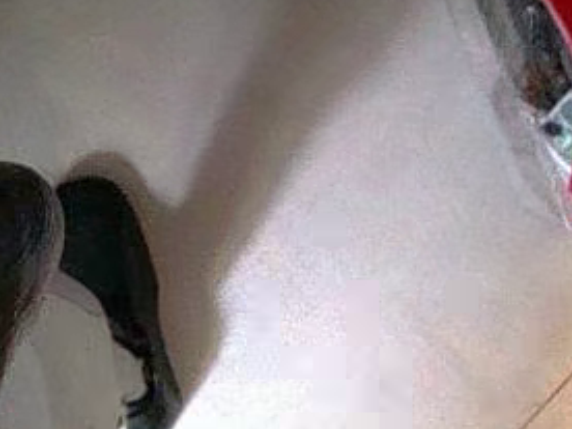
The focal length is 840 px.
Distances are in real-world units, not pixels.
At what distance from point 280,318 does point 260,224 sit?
0.073 meters

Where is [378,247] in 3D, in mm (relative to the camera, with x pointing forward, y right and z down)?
(641, 69, 24)

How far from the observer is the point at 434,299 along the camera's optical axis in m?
0.651

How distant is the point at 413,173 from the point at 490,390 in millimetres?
180

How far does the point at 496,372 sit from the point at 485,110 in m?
0.201

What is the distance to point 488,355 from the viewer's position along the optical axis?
66.1 centimetres

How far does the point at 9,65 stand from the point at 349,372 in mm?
342

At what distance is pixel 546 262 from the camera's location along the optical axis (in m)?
0.647

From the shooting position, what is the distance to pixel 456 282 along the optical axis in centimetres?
64.8

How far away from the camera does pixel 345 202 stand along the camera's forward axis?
2.077 ft

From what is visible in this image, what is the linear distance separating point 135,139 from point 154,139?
1.4cm

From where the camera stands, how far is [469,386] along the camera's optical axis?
66.6 centimetres

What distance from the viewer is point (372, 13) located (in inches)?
23.85

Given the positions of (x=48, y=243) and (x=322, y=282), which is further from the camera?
(x=322, y=282)

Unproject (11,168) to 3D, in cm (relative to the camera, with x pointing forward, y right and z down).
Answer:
(9.7, -3.2, -0.5)

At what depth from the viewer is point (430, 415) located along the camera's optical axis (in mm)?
671

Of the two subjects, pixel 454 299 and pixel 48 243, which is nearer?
pixel 48 243

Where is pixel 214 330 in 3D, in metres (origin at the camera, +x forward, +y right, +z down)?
(0.651, -0.054, 0.086)

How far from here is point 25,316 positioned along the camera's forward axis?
10.0 cm

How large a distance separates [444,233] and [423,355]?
96 mm
